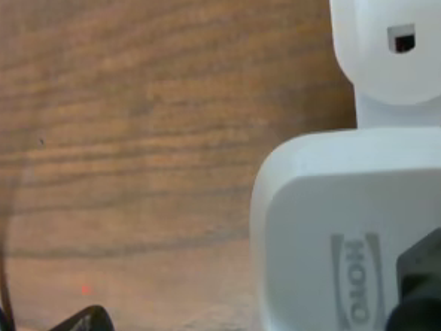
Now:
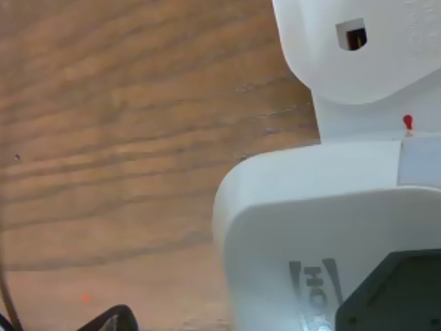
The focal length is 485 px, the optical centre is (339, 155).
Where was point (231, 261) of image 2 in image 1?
[270, 233]
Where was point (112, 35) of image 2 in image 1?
[156, 30]
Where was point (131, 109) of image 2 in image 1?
[164, 103]
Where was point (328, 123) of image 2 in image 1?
[368, 119]
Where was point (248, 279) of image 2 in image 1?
[285, 252]
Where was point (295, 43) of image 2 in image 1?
[346, 42]
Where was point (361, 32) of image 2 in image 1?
[409, 38]
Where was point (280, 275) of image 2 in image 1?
[321, 247]
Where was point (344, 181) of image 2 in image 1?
[395, 159]
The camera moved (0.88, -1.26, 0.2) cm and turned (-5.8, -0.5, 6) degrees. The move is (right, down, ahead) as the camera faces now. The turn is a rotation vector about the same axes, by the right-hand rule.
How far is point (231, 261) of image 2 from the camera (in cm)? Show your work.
Same point in image 1: (270, 233)
Lens distortion: small
With the camera's turn undone = (270, 233) rotated by (5.8, 0.5, -6) degrees = (281, 190)
Shift in y = 190 − 261 = -71 px
Pixels from centre = 190 − 155 = 35 px
Depth = (focal length × move down − pixels from centre × move ahead) / shift = (485 × (-1.26) − 35 × 0.2) / (-71) = (-611.1 − 7) / (-71) = -618.1 / (-71) = 8.7 cm
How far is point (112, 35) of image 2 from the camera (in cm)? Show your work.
Same point in image 1: (156, 30)
Lens distortion: small
With the camera's turn undone = (156, 30) rotated by (5.8, 0.5, -6) degrees = (140, -3)
Shift in y = -3 − 35 = -38 px
Pixels from centre = -3 − 155 = -158 px
Depth = (focal length × move down − pixels from centre × move ahead) / shift = (485 × (-1.26) − (-158) × 0.2) / (-38) = (-611.1 − (-31.6)) / (-38) = -579.5 / (-38) = 15.2 cm
